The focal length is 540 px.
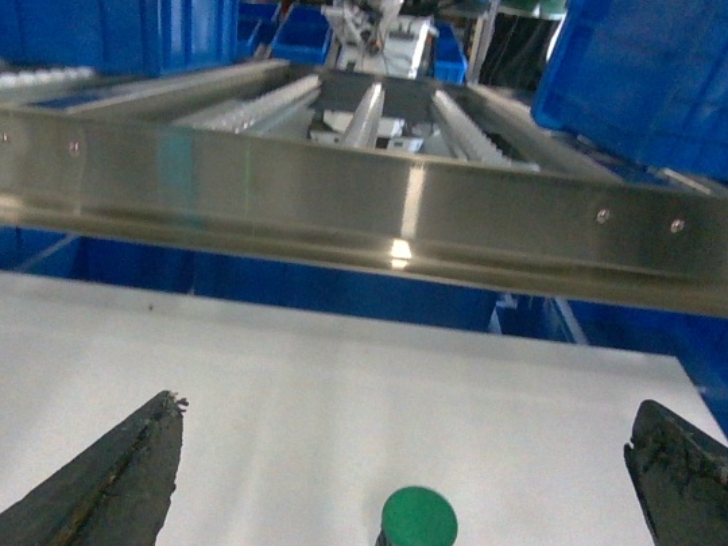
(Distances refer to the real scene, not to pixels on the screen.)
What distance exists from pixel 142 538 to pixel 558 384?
0.447 meters

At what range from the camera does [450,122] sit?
0.856 m

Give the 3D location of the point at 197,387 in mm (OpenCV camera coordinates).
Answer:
(-131, 90, 419)

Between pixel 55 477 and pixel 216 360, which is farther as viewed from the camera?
pixel 216 360

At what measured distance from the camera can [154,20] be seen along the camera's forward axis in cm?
84.5

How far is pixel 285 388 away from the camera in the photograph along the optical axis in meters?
0.430

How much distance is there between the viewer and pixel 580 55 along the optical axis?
566 mm

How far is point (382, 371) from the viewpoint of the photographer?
0.461 metres

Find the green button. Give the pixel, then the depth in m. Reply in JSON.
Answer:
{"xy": [415, 537], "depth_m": 0.257}

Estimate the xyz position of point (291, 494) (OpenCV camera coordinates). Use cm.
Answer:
(-4.8, 14.6, 35.1)

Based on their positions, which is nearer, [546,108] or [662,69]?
[662,69]

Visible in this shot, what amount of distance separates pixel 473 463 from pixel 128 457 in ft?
1.159

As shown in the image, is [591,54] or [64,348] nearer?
[64,348]

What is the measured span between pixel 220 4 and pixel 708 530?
3.978 feet

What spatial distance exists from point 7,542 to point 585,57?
2.031 ft

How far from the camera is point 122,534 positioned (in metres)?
0.077

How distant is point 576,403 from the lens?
18.05 inches

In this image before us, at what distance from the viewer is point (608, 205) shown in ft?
1.339
